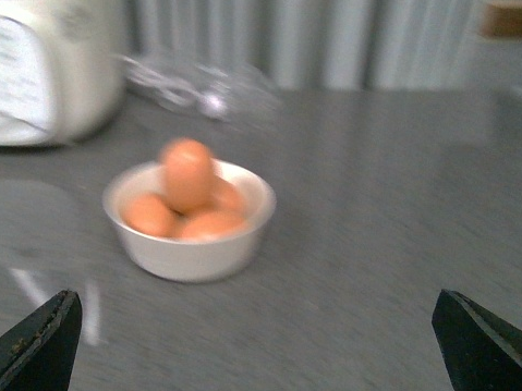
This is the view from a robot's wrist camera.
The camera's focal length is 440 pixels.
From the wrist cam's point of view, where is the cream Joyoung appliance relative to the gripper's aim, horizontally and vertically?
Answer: The move is 207 mm left and 2 mm up.
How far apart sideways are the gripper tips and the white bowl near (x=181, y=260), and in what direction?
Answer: It's 31 mm left.
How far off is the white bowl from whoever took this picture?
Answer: Maybe 289 mm.
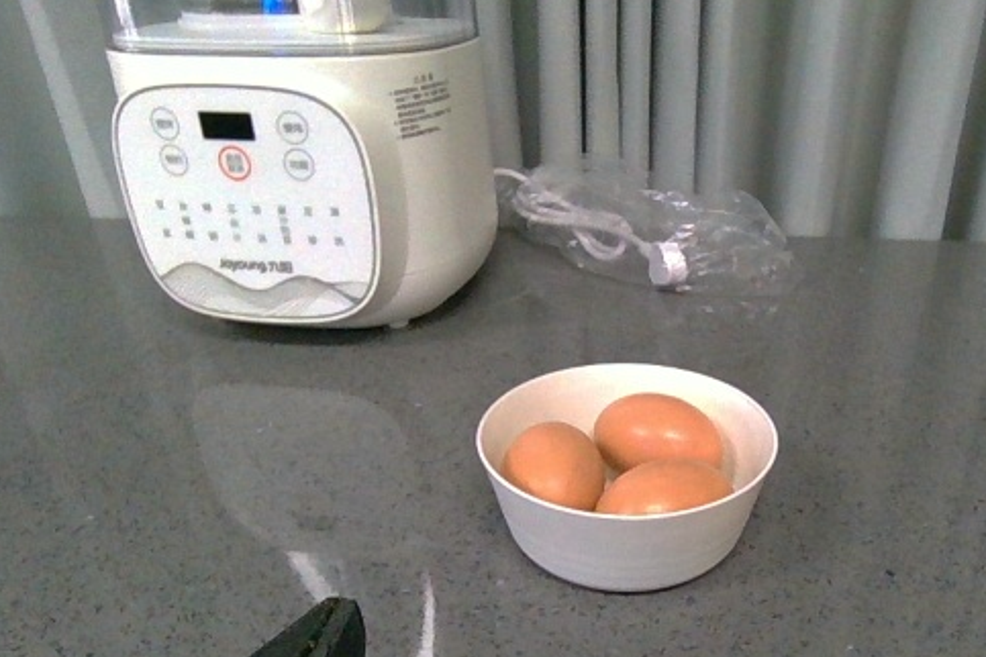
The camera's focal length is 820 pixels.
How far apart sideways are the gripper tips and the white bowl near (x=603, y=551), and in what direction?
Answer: It's 12 mm left.
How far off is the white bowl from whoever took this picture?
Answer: Maybe 292 mm.
